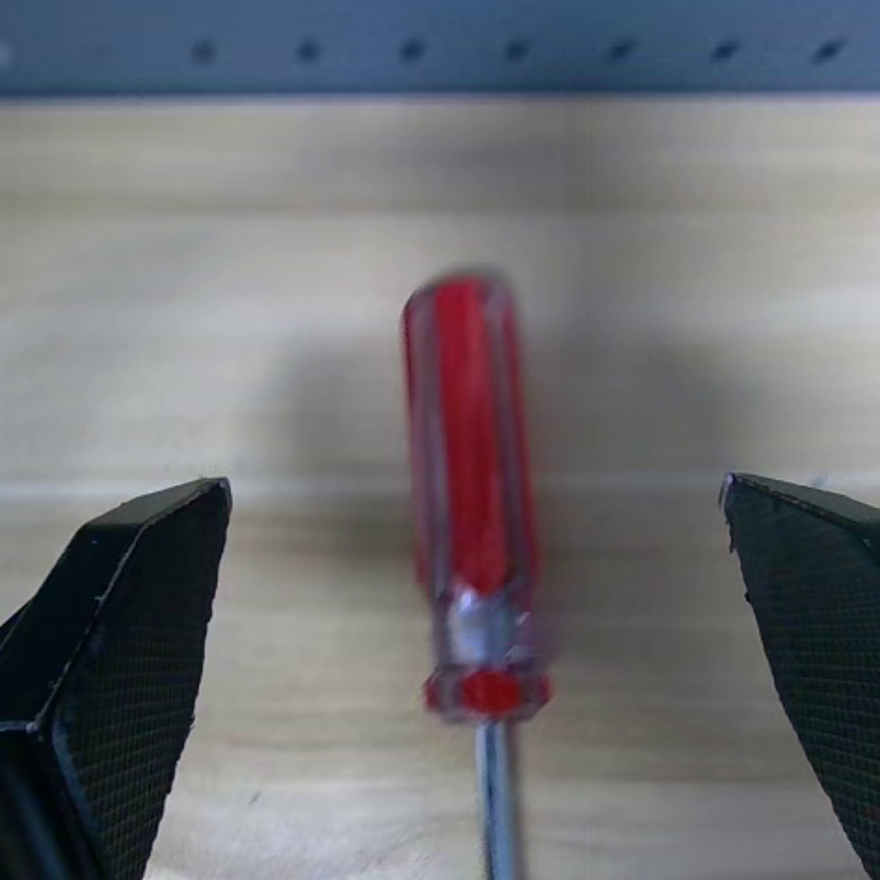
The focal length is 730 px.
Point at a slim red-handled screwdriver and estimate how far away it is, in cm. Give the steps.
Pixel: (475, 531)
Endpoints: (421, 581), (534, 571)
Span in pixels = sqrt((534 - 421)**2 + (581 - 571)**2) = 113 px
Actual span ~ 2.1 cm
Distance from the camera = focal length * actual span / span in pixels = 730 * 2.1 / 113 = 13.6 cm
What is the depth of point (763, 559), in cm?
9.2
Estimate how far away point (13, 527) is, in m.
0.148
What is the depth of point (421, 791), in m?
0.133
